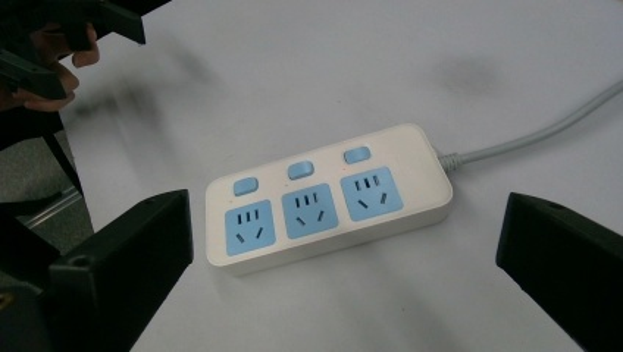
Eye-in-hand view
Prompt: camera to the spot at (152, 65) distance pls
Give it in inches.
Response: 15.8

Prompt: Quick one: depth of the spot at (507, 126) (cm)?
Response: 24.7

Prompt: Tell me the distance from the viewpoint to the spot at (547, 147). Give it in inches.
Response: 9.1

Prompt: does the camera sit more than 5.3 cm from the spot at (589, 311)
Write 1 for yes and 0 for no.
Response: 1

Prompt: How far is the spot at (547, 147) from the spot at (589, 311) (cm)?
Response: 20.7

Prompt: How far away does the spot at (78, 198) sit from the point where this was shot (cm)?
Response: 124.2

